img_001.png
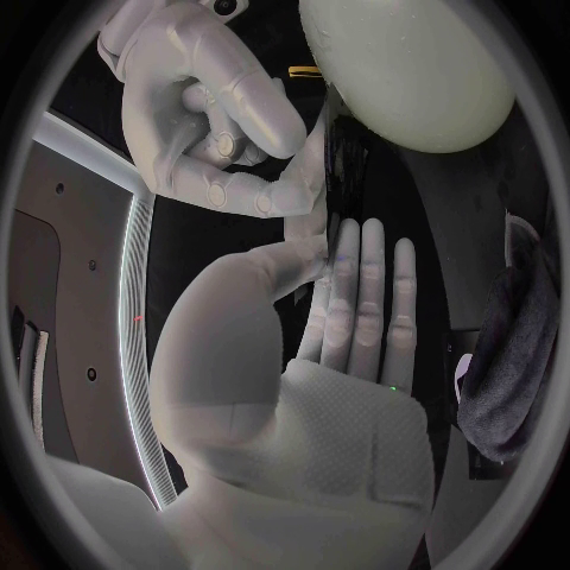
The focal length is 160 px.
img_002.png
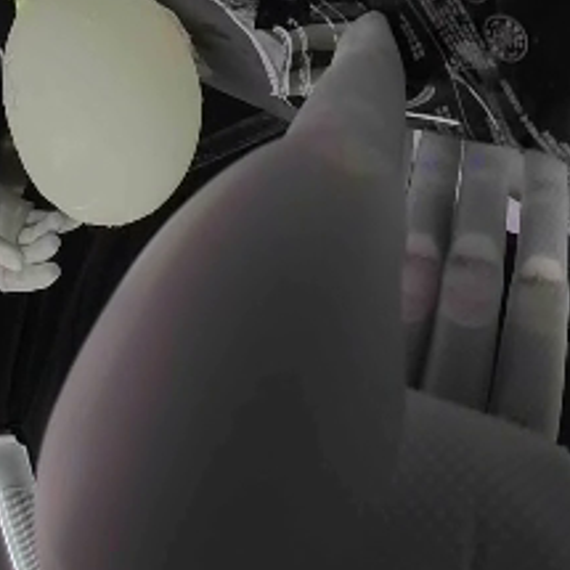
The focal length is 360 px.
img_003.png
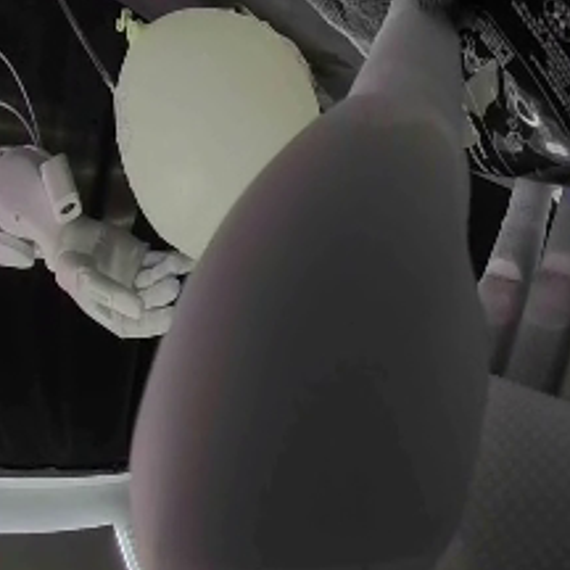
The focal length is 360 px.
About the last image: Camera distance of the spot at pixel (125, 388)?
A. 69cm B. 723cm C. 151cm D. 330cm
C.
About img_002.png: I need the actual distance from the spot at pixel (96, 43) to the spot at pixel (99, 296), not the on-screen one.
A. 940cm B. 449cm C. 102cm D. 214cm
C.
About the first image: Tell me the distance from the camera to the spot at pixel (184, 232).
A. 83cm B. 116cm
A.
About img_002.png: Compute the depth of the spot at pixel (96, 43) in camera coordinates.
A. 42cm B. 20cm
B.
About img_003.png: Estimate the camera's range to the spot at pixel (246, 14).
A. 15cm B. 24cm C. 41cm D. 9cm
B.
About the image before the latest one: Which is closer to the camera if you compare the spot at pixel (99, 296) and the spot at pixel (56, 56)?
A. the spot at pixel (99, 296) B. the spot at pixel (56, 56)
B.
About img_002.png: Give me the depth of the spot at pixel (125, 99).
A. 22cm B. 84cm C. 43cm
A.
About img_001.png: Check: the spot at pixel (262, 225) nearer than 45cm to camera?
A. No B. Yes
A.
